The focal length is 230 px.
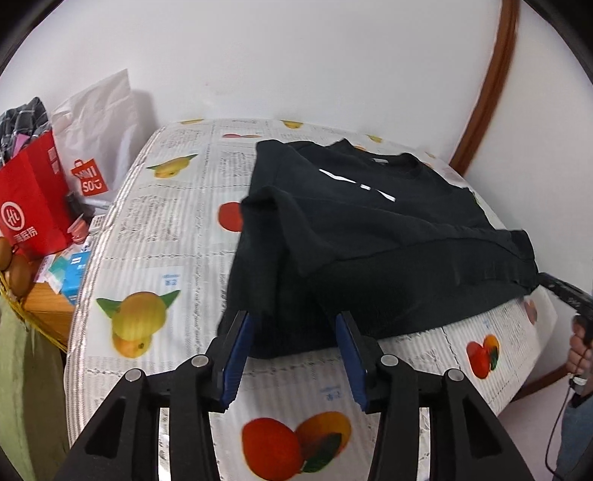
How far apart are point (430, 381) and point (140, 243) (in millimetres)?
267

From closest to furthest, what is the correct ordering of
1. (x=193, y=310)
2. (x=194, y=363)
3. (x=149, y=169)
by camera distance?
(x=194, y=363) → (x=193, y=310) → (x=149, y=169)

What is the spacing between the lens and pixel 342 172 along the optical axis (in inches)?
14.40

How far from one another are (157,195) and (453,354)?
0.403 m

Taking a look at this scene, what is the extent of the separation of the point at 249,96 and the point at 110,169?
361 mm

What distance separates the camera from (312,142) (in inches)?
15.30

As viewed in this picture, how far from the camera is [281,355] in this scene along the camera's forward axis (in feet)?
0.518

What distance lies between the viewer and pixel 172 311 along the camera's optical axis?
170mm

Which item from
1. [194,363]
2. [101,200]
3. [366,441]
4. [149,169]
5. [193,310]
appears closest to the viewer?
[194,363]

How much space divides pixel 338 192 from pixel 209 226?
16.8 cm

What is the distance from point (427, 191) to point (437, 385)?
0.423m

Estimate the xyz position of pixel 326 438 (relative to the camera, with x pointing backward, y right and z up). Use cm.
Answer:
(-12.3, 2.3, -14.4)

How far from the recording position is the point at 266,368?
0.511 ft

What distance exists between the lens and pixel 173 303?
176 mm

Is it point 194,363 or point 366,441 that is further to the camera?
point 366,441

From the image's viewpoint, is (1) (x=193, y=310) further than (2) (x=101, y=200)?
No

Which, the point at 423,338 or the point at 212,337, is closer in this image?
the point at 212,337

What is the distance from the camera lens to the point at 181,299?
18.1 cm

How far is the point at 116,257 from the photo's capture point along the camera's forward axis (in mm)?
191

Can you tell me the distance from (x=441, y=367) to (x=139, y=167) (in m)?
0.490

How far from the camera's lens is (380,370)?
6.7 centimetres

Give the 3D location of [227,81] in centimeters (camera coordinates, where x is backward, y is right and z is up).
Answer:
(-43.3, -15.8, 37.2)

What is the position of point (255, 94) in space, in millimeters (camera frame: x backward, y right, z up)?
(-475, -97, 353)
